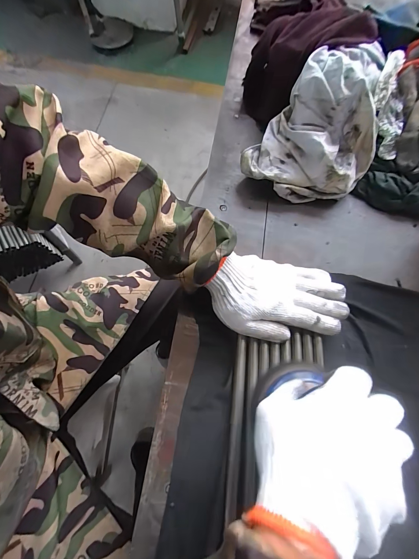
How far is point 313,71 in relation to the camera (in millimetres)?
359

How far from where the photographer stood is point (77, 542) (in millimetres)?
339

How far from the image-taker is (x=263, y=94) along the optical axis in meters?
0.452

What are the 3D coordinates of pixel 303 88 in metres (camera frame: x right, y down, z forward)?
(0.134, -0.271, 0.366)

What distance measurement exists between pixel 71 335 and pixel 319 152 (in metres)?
0.458

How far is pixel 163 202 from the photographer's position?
261 millimetres

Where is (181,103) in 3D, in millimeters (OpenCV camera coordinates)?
(-142, -878, 1283)

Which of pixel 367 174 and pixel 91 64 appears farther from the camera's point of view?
pixel 91 64

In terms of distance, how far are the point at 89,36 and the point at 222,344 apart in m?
1.922

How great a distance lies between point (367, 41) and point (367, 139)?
0.596ft

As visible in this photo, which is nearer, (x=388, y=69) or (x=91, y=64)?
(x=388, y=69)

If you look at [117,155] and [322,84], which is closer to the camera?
[117,155]

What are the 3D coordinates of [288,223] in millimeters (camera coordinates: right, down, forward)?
(123, -87, 401)

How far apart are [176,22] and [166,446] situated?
1.825 meters

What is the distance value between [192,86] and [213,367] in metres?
1.564

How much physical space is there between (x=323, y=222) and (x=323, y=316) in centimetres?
16.3

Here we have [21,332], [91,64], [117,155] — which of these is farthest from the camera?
[91,64]

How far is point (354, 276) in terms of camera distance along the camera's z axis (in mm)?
375

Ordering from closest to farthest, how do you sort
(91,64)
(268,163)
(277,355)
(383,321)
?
(277,355) → (383,321) → (268,163) → (91,64)

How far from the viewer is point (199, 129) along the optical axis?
4.159ft

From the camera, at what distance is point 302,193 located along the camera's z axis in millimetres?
403

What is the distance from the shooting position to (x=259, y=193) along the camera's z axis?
417mm

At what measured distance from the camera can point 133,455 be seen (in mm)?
703
